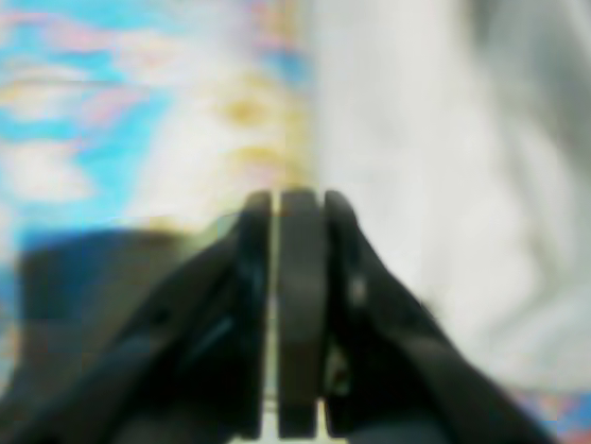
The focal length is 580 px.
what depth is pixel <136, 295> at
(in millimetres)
144 mm.
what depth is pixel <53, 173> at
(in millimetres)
138 mm.
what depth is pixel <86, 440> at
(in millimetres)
61 mm.
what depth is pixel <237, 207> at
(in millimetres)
152 mm.
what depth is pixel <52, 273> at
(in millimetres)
138 mm.
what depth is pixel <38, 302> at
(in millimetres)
137 mm.
